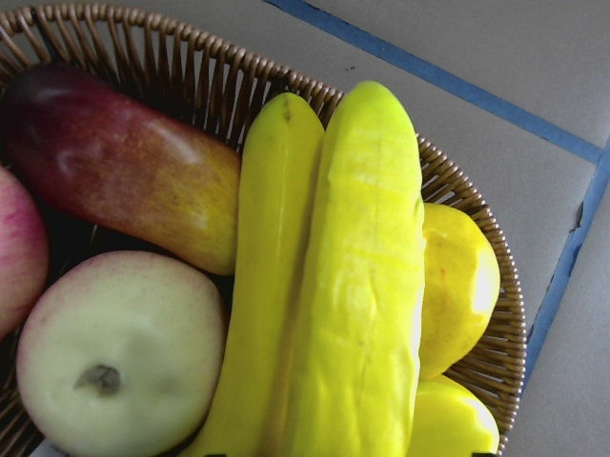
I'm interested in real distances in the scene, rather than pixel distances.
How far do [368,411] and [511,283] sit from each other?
118 millimetres

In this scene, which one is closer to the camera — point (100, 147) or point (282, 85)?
point (100, 147)

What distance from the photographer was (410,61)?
24.4cm

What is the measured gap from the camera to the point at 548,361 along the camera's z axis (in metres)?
0.251

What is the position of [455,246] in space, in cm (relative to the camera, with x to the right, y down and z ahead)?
(5.5, 0.7, 16.4)

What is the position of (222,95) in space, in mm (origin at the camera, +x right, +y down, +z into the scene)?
(-39, -61, 204)

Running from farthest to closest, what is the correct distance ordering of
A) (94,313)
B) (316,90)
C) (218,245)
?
1. (316,90)
2. (218,245)
3. (94,313)

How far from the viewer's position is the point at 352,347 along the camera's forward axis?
11.8 cm

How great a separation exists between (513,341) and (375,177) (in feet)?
0.402

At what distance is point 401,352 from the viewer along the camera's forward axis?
120 mm

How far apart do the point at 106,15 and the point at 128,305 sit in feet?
0.398

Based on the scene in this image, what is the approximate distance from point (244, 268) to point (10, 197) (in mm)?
92

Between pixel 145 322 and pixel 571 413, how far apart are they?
0.797 feet

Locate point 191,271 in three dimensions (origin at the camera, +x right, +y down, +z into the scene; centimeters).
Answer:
(-4.5, 1.7, 17.1)

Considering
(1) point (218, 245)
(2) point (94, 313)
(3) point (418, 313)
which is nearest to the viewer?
(3) point (418, 313)

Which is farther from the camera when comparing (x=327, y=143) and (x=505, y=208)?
(x=505, y=208)

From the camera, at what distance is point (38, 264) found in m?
0.169

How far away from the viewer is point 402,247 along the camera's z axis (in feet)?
0.427

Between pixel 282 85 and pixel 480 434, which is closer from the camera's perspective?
pixel 480 434

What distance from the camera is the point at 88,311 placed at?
0.491ft

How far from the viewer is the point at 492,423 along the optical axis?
17.3 centimetres

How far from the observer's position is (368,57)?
0.241 metres

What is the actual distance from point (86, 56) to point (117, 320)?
4.83 inches
